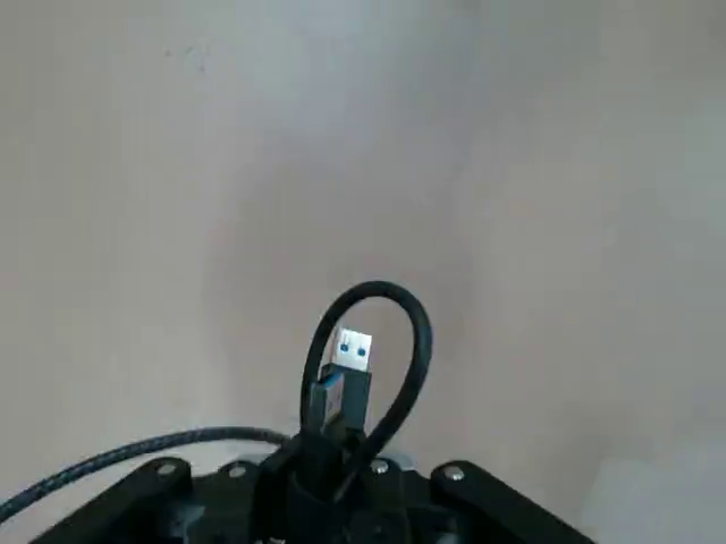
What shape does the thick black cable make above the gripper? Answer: A teardrop-like loop
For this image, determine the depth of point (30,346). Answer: roughly 38.5 centimetres
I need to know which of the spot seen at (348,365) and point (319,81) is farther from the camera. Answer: point (319,81)
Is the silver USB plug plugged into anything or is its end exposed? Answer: Its metal end is exposed and not plugged into anything.
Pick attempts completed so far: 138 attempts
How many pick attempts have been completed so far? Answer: 138 attempts have been completed so far.
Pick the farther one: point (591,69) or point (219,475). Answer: point (591,69)
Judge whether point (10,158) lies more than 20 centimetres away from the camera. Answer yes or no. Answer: yes
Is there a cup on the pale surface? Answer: No, there is no cup in view.
